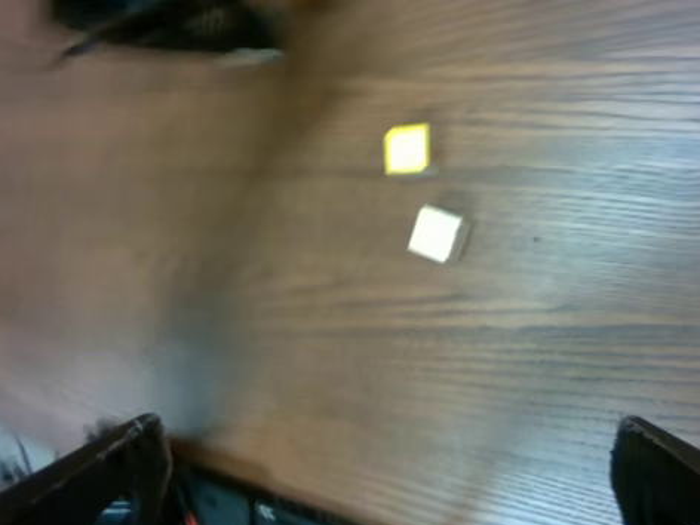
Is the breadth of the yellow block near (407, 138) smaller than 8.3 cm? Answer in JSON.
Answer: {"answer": true}
